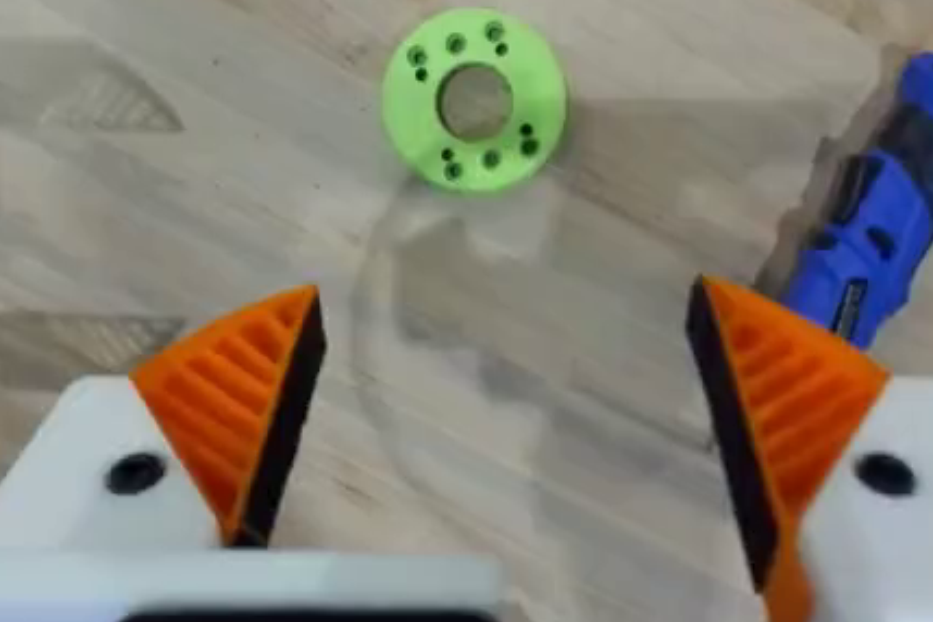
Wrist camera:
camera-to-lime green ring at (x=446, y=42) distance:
38.0 cm
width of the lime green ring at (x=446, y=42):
8.8 cm
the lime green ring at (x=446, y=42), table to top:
2.1 cm
